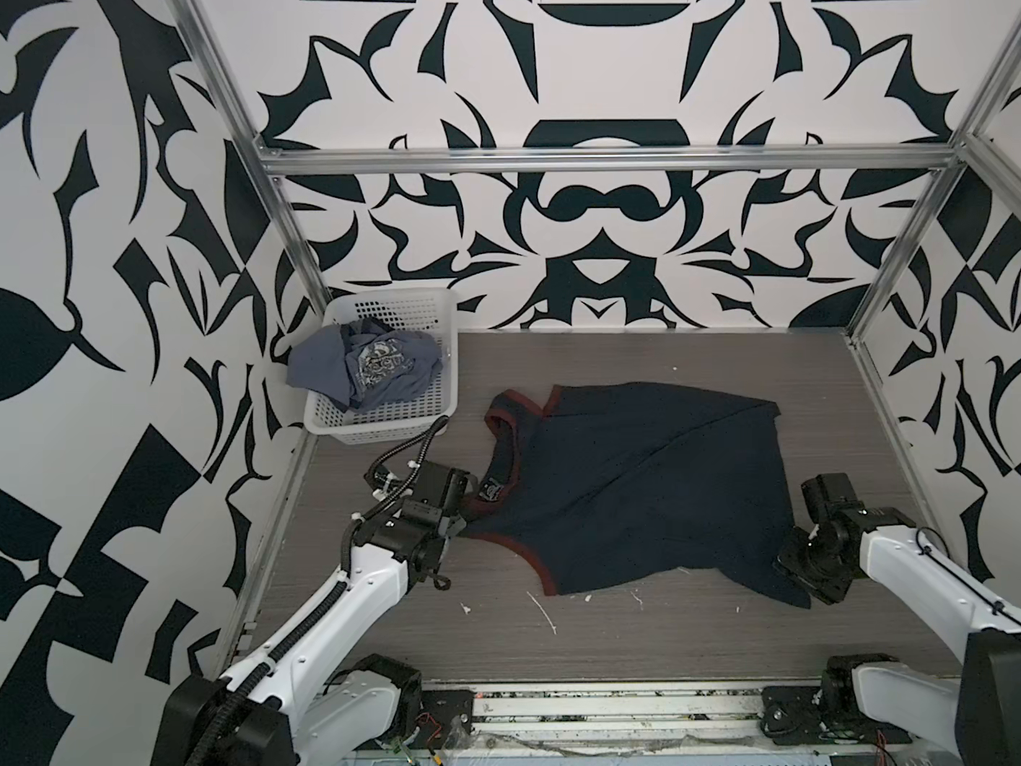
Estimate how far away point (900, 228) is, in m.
1.074
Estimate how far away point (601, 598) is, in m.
0.864
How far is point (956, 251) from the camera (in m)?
0.967
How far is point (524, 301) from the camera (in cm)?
122.1
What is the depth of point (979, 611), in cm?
47.2
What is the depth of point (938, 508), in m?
1.006
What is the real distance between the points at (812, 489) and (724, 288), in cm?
57.4
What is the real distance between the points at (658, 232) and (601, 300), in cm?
20.3
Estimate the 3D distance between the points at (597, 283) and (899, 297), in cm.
63.1
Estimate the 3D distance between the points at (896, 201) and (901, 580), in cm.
76.8
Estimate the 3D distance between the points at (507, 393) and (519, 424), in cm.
8.3
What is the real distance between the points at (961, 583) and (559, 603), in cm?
54.3
